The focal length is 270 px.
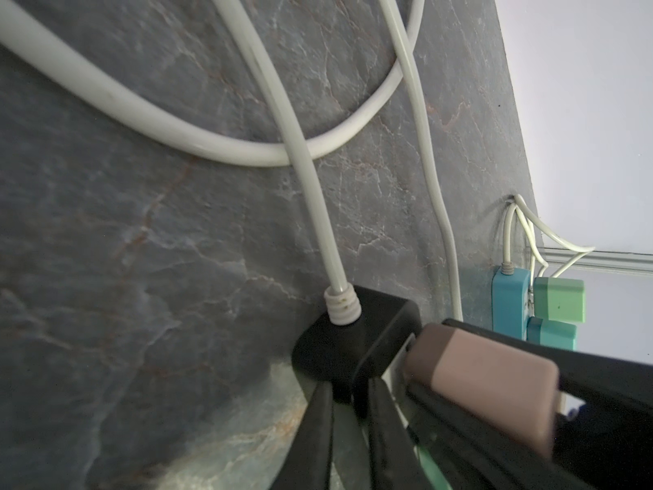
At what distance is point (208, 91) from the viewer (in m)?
0.08

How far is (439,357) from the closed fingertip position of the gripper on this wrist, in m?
0.04

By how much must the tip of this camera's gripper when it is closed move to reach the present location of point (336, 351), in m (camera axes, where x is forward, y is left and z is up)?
(0.004, 0.001, 0.014)

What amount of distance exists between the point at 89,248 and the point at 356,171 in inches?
3.92

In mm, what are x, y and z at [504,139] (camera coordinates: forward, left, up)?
(312, -213, 117)

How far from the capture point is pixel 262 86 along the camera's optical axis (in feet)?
0.29

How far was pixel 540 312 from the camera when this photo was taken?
0.994 ft

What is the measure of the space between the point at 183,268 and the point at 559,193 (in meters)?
0.64

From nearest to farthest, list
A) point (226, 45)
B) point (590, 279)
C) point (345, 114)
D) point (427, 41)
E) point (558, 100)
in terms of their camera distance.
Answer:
1. point (226, 45)
2. point (345, 114)
3. point (427, 41)
4. point (558, 100)
5. point (590, 279)

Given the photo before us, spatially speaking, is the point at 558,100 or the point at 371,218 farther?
the point at 558,100

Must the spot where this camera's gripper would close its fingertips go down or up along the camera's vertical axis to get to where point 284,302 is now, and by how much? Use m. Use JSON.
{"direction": "up", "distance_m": 0.029}

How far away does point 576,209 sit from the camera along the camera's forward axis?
517 millimetres

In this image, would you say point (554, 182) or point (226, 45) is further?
point (554, 182)

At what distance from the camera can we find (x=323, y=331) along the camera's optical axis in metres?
0.11

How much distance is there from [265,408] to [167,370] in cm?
4.0

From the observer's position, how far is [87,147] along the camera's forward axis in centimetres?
6.6

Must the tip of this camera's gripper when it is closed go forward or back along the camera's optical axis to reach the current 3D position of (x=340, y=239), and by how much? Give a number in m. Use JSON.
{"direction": "forward", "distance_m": 0.031}

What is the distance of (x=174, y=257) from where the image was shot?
80 mm

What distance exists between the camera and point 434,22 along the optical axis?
17.5 cm

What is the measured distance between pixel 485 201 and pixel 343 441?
25.6 centimetres

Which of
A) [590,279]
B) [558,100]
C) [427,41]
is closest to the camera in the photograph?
[427,41]

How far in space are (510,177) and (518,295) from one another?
146mm

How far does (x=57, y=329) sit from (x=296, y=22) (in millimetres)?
113

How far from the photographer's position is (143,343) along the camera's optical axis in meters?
0.08

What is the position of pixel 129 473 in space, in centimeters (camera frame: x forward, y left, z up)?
(7.6, 5.1, -5.6)

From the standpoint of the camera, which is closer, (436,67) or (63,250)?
(63,250)

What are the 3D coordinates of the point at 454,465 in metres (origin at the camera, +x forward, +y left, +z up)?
(0.090, -0.043, -0.069)
